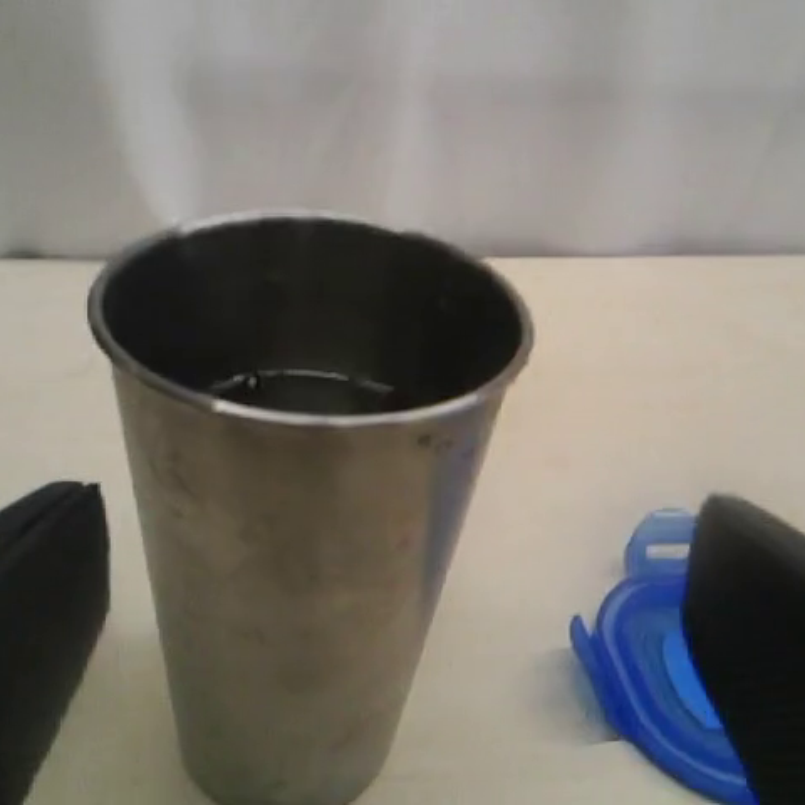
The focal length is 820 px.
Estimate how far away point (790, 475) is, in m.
0.386
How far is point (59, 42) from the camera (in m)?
0.414
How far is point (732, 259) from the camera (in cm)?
60.1
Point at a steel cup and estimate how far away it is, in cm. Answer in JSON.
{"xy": [285, 587], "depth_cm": 16.1}
